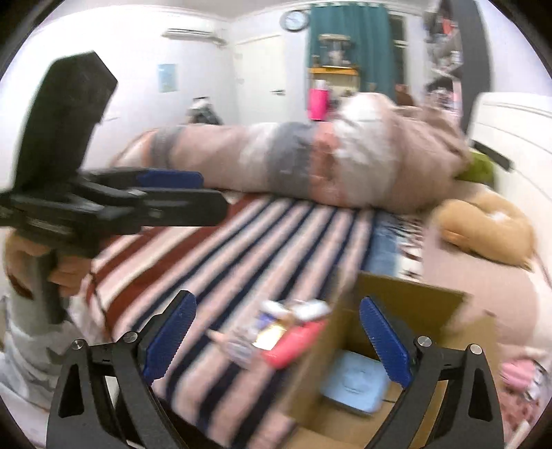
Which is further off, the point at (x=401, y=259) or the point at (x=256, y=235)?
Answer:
The point at (x=256, y=235)
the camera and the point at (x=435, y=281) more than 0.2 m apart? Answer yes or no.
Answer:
Yes
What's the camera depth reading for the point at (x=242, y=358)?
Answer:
0.283 m
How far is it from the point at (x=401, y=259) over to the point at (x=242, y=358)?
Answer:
0.410 m
